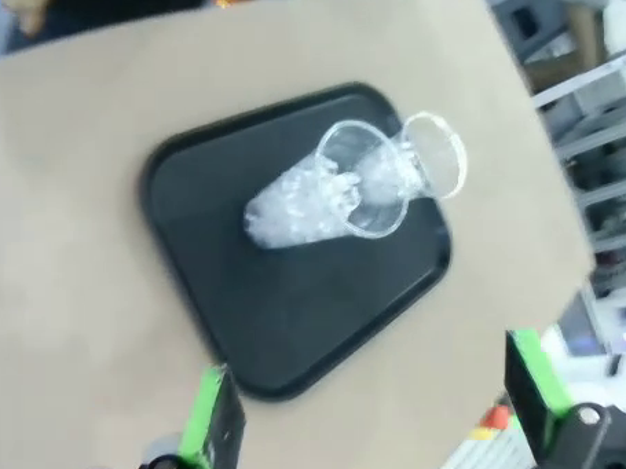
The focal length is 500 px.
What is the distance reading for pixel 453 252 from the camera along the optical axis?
24.90 inches

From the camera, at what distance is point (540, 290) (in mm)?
733

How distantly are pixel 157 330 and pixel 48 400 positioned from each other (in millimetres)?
113

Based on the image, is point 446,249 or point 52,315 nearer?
point 52,315

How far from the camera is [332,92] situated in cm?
55.7

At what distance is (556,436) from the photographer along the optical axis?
88 millimetres

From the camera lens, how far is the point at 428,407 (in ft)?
1.842

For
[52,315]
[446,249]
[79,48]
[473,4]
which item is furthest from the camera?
[473,4]

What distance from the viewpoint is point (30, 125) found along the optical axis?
0.380 m

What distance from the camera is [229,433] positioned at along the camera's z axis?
4.84 inches

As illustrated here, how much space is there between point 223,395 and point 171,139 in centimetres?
35.3

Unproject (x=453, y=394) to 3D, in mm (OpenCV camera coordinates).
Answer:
(173, 202, 588)

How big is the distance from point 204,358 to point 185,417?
0.183 ft

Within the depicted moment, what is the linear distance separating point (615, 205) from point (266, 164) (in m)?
2.425

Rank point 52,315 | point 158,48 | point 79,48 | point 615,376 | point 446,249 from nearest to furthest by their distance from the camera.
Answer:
1. point 52,315
2. point 79,48
3. point 158,48
4. point 446,249
5. point 615,376

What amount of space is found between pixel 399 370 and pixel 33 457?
1.283ft

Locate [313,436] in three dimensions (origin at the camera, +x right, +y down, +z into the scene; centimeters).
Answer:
(-0.3, 20.1, 47.0)

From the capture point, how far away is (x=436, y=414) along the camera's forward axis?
0.566m

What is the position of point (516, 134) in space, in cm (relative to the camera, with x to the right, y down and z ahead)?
(33.9, -16.7, 77.4)

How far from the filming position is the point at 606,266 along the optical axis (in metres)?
2.524

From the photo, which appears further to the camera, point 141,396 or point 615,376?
point 615,376

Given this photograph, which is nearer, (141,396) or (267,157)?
(141,396)

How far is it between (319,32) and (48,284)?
42.5 centimetres
